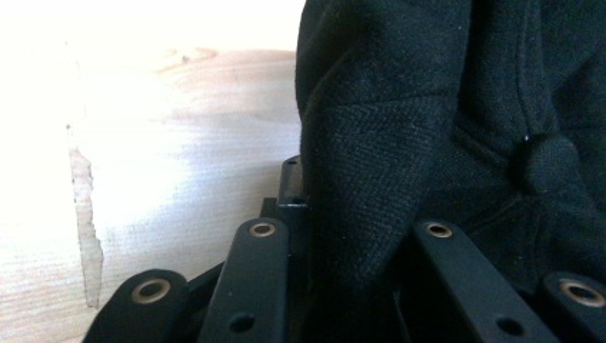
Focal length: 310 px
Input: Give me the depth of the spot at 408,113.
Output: 7.3 cm.
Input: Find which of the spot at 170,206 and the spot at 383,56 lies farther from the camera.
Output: The spot at 170,206.
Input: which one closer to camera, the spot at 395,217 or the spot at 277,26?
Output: The spot at 395,217.
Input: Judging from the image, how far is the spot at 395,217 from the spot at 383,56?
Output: 3.8 cm.
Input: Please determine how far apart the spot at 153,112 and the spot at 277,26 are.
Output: 12.1 cm.
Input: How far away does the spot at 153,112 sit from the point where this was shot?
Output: 18.4 cm.
